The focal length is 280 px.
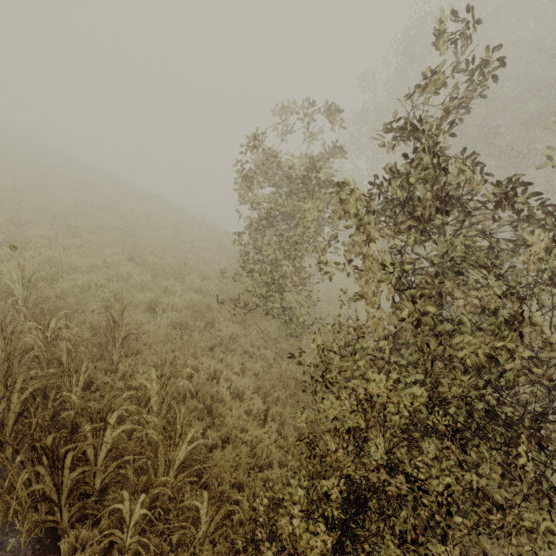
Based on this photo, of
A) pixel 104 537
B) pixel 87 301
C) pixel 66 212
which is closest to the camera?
pixel 104 537

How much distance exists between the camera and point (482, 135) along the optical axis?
1077 centimetres

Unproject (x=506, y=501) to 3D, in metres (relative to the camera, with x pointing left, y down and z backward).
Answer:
(-2.32, 2.27, -2.82)

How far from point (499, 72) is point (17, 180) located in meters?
21.8

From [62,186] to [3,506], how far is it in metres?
16.4

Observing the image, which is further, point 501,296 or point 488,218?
point 488,218

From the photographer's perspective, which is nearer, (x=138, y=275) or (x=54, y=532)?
(x=54, y=532)

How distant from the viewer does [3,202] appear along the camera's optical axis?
10.9 meters

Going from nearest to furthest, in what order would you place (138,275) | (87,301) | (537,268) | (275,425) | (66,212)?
(537,268), (275,425), (87,301), (138,275), (66,212)

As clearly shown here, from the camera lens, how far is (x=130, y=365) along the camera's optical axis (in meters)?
5.57

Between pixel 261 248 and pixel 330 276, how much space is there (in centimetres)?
318

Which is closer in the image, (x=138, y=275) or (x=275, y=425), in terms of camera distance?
(x=275, y=425)

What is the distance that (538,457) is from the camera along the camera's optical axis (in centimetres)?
301

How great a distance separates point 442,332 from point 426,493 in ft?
5.69

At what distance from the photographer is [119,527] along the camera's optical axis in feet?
10.8

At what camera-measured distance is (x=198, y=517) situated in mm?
3270

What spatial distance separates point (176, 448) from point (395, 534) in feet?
8.77

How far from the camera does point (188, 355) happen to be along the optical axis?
21.0 feet

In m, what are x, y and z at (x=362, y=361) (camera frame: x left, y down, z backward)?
(-1.04, 1.03, -3.42)

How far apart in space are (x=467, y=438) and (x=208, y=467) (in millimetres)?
3346

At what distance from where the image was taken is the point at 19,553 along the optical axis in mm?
3090

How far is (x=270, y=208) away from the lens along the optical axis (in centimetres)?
605
